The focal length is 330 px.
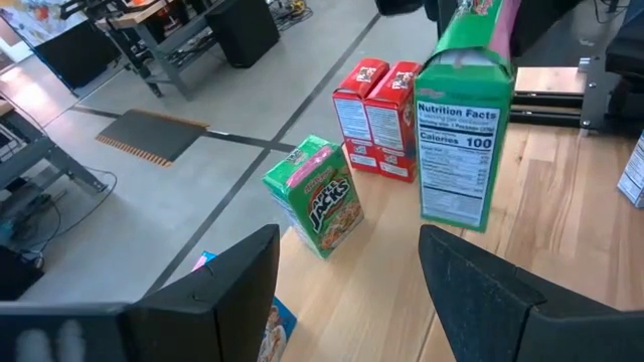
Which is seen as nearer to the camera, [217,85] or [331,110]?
[331,110]

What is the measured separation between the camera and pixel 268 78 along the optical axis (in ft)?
10.14

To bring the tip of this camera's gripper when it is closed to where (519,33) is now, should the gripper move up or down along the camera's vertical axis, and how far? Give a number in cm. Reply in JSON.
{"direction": "up", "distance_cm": 9.2}

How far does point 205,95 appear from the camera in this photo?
3.27 meters

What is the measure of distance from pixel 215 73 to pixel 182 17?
0.64 meters

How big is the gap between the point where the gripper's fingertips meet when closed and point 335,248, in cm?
27.4

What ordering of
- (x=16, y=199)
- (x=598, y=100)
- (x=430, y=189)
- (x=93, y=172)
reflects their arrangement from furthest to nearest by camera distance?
1. (x=93, y=172)
2. (x=16, y=199)
3. (x=598, y=100)
4. (x=430, y=189)

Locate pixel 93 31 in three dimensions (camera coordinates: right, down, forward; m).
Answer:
(-3.277, -2.156, 4.566)

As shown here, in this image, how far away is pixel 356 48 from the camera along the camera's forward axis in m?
2.99

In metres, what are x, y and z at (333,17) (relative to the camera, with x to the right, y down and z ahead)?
(0.106, -1.866, 3.640)

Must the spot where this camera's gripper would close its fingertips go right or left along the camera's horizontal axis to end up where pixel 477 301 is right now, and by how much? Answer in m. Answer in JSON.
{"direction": "right", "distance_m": 0.024}

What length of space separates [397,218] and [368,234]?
39 mm

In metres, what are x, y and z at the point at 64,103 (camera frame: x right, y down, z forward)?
(-3.607, -1.121, 4.480)

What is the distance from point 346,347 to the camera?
30.2 centimetres

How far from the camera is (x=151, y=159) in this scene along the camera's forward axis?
8.980 ft

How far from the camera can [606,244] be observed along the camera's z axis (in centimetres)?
42.6

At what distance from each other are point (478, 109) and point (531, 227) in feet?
1.39

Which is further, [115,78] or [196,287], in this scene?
[115,78]

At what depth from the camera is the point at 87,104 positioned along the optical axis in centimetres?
419.9

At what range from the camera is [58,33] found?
4.32 metres

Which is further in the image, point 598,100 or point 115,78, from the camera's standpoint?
point 115,78

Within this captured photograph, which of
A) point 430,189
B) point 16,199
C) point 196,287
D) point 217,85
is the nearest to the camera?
point 196,287

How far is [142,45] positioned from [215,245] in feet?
7.95

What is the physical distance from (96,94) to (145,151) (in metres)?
2.32

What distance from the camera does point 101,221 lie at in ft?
7.78

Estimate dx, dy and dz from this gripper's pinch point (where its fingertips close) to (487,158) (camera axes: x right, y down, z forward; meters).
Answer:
(0.069, -0.031, 0.048)

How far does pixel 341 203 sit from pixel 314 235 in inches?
1.77
